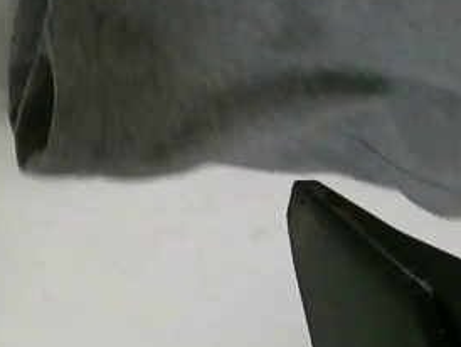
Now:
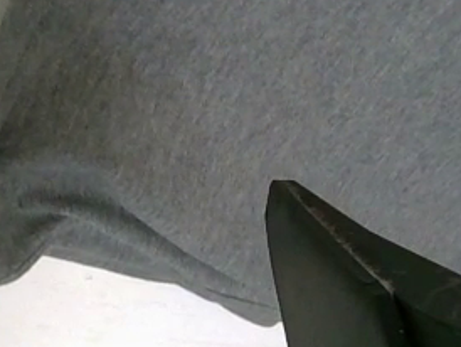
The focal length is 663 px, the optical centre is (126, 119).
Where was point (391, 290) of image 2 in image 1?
on the gripper
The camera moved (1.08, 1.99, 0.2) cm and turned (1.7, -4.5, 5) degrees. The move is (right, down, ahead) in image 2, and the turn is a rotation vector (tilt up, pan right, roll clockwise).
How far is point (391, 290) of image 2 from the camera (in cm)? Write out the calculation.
Match in image 1: it moves with the camera, so can't triangulate
Estimated depth ~ 8.3 cm
